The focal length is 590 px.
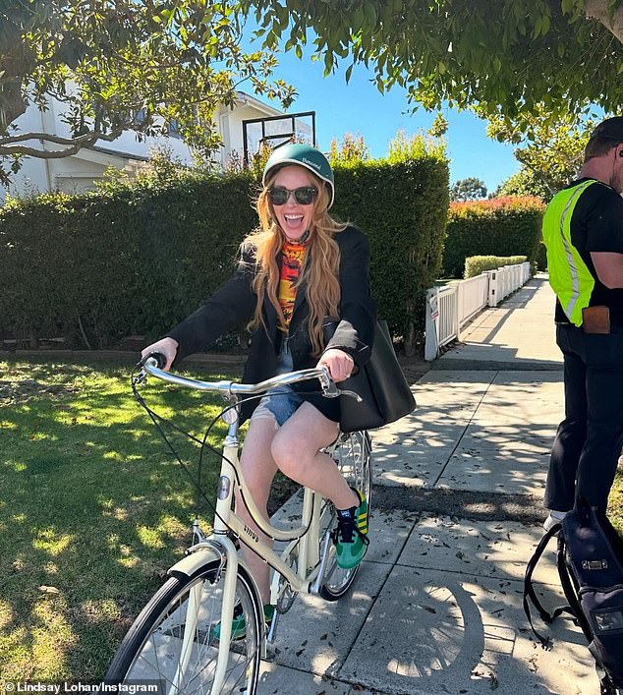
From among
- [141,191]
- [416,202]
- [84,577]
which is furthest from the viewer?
[141,191]

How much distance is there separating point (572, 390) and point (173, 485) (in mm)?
2969

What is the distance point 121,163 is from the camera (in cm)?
1677

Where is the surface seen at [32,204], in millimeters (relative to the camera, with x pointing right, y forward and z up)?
(-4851, 10336, 2481)

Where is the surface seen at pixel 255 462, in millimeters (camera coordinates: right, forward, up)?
(-219, 2340, -453)

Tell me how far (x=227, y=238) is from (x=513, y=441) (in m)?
5.72

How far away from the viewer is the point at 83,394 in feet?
25.0

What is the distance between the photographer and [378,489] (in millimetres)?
4293

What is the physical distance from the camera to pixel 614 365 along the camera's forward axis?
2.46 metres

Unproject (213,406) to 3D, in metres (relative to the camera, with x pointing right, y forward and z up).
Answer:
(-1.11, 6.72, -0.67)

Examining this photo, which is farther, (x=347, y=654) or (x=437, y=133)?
(x=437, y=133)

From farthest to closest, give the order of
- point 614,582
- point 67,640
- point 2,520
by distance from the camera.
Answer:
point 2,520, point 67,640, point 614,582

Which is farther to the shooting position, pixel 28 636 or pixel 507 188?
pixel 507 188

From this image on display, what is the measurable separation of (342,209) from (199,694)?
289 inches

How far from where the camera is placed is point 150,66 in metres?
8.58

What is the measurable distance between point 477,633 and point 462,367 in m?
5.82

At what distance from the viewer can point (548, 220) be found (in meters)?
2.70

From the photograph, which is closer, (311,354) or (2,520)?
(311,354)

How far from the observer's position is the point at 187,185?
9.35 meters

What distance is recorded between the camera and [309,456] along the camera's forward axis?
7.57ft

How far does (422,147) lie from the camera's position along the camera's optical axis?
8.36 metres

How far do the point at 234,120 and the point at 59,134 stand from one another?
7611mm

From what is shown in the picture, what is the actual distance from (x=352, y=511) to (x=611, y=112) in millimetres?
4030
